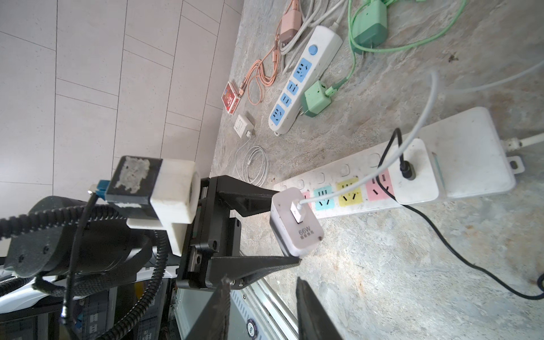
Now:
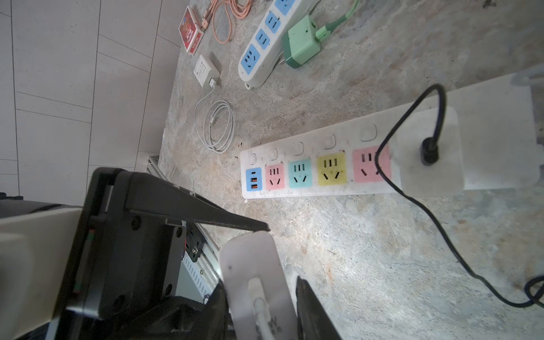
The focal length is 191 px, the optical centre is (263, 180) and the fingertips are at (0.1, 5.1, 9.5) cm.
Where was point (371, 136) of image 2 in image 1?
[376, 163]
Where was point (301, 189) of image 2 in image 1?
[326, 210]
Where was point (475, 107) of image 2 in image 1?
[452, 134]
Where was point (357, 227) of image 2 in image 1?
[379, 241]
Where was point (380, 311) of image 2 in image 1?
[412, 320]
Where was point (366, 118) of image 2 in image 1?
[371, 149]
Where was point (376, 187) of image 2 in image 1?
[387, 203]
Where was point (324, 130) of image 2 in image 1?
[339, 161]
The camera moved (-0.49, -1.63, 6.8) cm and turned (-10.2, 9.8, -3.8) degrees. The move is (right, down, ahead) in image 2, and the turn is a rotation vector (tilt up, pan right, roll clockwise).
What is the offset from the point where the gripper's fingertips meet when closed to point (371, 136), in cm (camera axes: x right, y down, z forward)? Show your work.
In image 1: (376, 163)
Lens distortion: small
Without the rotation = (376, 163) rotated by (10.2, -9.8, 3.8) degrees = (340, 137)
Parallax in x = 340 - 371 = -31 px
Pixels from centre = 340 - 263 = 77 px
Depth = (focal length * move right - pixels from centre * move ahead) / parallax = (191 * (-0.49) - 77 * 6.8) / (-31) = (-93.59 - 523.6) / (-31) = -617.19 / (-31) = 19.9 cm
Right of the camera: about 11.3 cm
Down from the camera: about -4.3 cm
Offset = (right, down, depth) - fingertips = (11.3, -4.3, 19.9) - (0.1, 5.1, 9.5) = (11.2, -9.4, 10.4) cm
Is that point where the fingertips would close? no
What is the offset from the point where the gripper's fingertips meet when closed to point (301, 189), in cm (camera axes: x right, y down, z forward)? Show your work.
In image 1: (326, 210)
Lens distortion: small
Without the rotation = (326, 210) rotated by (10.2, -9.8, 3.8) degrees = (290, 178)
Parallax in x = 290 - 301 = -11 px
Pixels from centre = 290 - 263 = 27 px
Depth = (focal length * move right - pixels from centre * move ahead) / parallax = (191 * (-0.49) - 27 * 6.8) / (-11) = (-93.59 - 183.6) / (-11) = -277.19 / (-11) = 25.2 cm
Right of the camera = (x - centre x) * depth / focal length = (301 - 263) * 25.2 / 191 = 5.0 cm
Down from the camera = (y - centre y) * depth / focal length = (189 - 180) * 25.2 / 191 = 1.2 cm
Offset = (right, down, depth) - fingertips = (5.0, 1.2, 25.2) - (0.1, 5.1, 9.5) = (4.9, -3.9, 15.7) cm
Is that point where the fingertips would close? no
